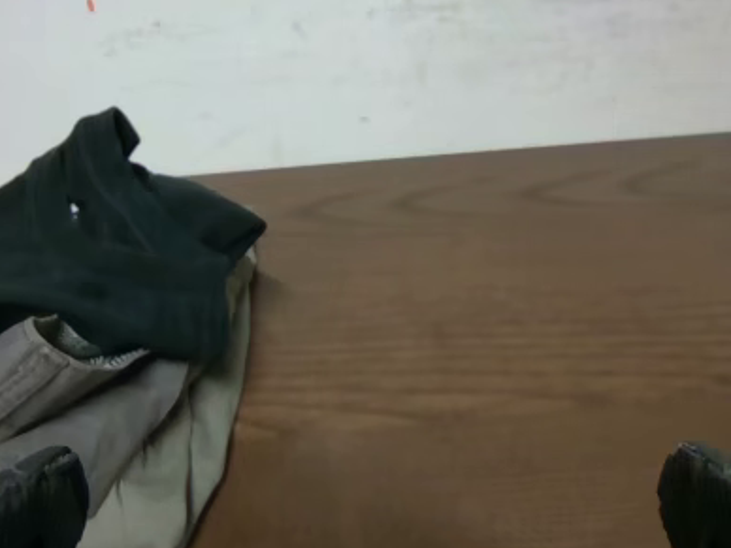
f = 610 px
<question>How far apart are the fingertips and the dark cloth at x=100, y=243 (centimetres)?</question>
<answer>approximately 24.6 cm</answer>
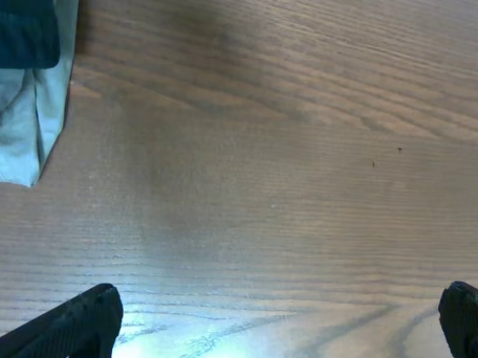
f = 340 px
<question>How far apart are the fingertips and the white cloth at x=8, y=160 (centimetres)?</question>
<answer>approximately 22.9 cm</answer>
